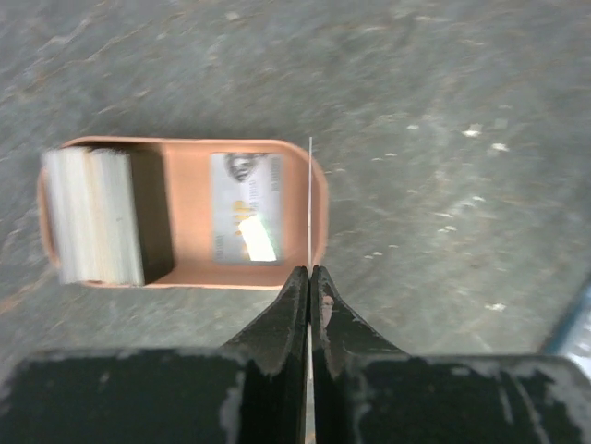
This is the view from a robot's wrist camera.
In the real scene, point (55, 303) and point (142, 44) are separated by 0.21 m, point to point.
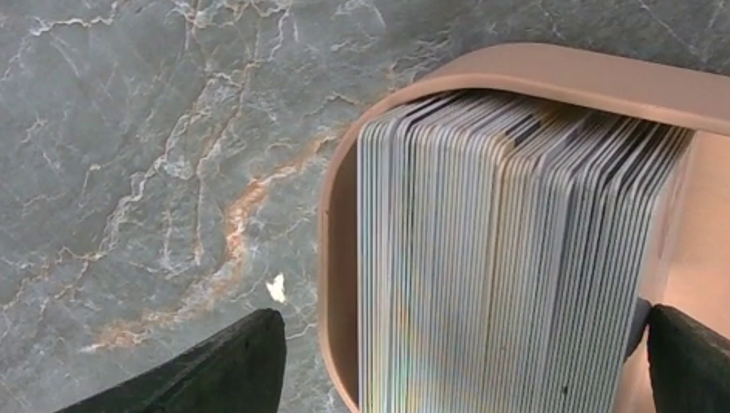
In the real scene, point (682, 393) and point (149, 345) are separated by 0.20 m, point to point.
